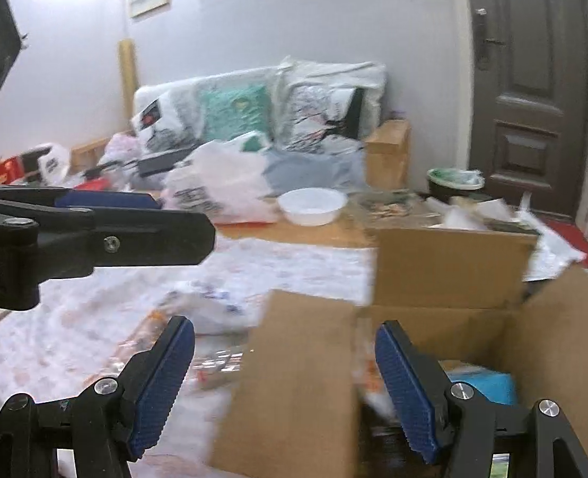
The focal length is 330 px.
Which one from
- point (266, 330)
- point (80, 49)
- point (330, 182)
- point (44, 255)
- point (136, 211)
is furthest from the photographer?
point (80, 49)

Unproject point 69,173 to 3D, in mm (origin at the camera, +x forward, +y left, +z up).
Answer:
(1639, 1382, 407)

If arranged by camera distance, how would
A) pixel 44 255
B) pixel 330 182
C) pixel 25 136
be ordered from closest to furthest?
pixel 44 255 < pixel 330 182 < pixel 25 136

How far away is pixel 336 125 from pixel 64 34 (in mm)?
1955

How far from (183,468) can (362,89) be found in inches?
65.60

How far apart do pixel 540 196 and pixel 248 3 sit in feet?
7.327

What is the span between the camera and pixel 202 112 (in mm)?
1859

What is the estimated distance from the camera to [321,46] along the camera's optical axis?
1.620m

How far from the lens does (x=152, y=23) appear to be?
186.3cm

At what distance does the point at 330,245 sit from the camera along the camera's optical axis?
57.5 cm

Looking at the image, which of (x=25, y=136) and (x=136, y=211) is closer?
(x=136, y=211)

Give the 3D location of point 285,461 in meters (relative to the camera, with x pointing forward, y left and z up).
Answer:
(0.139, 0.003, -0.114)

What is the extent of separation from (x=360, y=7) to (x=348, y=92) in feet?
1.795

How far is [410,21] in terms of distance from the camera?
4.555 feet

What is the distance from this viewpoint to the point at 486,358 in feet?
0.809

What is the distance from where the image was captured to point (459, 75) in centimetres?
143.1

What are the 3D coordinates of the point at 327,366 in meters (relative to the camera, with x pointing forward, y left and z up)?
(0.197, -0.022, -0.082)

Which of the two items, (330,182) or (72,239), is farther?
(330,182)

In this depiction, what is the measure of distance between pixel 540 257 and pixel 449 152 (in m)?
1.381

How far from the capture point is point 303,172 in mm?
1385

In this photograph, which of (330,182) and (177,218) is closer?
(177,218)

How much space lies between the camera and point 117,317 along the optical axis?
41.3cm

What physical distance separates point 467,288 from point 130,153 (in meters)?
2.105
